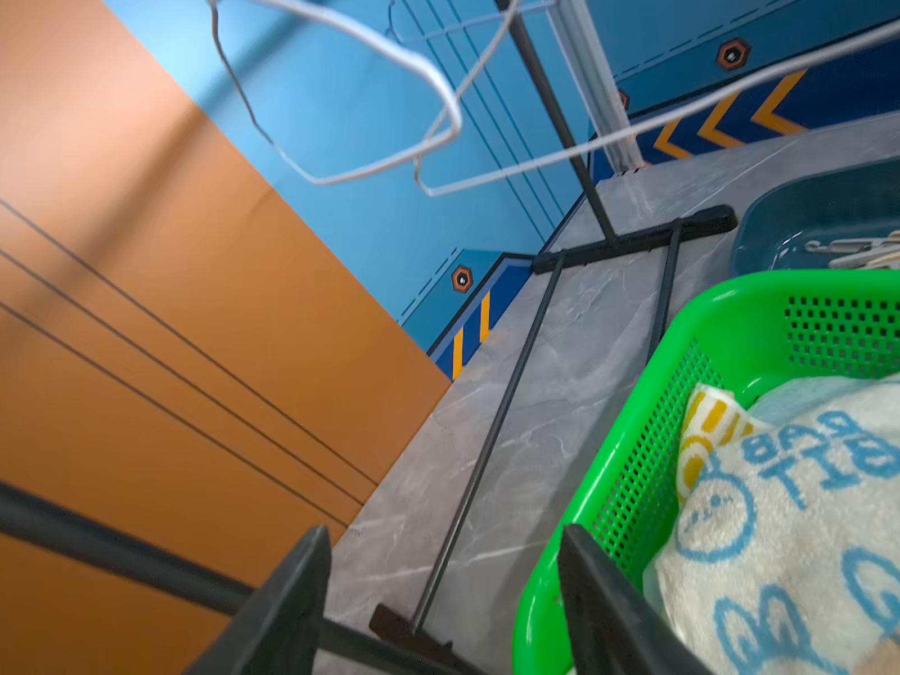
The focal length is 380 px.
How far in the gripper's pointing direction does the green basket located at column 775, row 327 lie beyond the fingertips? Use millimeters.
Close to 238 millimeters.

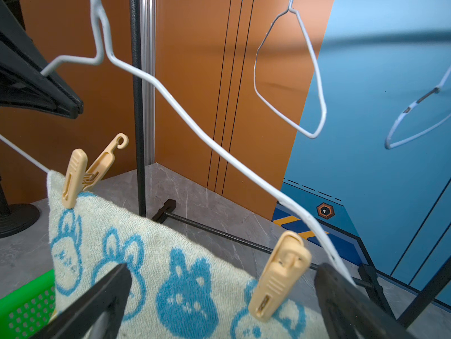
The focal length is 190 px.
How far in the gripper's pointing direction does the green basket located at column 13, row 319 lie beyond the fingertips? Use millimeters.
Close to 76 millimeters.

